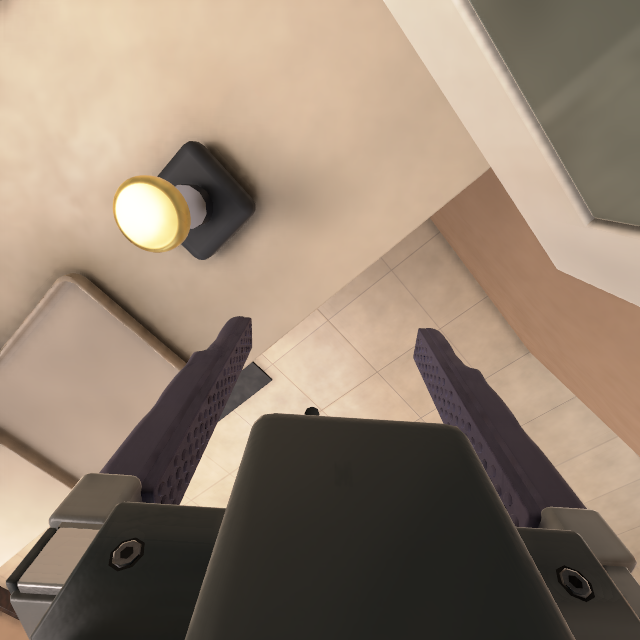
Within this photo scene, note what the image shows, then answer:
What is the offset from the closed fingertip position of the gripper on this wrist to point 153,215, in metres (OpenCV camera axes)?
(-0.094, -0.064, 0.009)

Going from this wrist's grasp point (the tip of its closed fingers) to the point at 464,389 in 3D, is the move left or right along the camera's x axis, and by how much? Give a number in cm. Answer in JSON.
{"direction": "right", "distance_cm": 4.3}

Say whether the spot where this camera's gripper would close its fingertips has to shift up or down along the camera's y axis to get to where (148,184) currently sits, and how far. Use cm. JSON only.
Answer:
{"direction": "up", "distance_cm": 7.8}

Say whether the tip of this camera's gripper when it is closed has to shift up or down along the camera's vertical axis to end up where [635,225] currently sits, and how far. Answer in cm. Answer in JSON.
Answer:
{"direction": "up", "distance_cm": 3.6}

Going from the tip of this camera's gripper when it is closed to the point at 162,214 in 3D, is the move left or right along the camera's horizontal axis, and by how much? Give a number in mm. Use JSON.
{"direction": "left", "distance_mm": 89}

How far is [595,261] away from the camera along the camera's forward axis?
0.424 feet

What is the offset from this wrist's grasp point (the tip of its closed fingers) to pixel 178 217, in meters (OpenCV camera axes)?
(-0.081, -0.063, 0.009)

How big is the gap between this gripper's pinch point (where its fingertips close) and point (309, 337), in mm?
1152

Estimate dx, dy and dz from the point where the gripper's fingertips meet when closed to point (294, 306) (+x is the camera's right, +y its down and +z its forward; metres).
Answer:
(-0.028, -0.020, 0.117)

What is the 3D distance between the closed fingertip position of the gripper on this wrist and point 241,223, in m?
0.125

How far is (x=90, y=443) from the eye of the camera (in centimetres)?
35.6

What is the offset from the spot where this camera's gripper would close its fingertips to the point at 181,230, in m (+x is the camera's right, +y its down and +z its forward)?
(-0.081, -0.057, 0.013)

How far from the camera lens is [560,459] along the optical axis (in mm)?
1499

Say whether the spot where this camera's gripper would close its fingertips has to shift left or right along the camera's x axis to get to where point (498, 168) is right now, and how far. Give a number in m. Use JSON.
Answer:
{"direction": "right", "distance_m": 0.071}

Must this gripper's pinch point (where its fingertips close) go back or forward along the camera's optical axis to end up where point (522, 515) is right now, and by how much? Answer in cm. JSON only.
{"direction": "back", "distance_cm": 9.3}

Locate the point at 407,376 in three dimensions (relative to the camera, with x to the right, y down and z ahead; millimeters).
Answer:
(354, 229, 1366)

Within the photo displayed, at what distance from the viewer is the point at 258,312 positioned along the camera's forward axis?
0.289 metres

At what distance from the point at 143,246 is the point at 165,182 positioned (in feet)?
0.120

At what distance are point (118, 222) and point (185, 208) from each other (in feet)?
0.121

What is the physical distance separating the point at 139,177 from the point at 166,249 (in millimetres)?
37
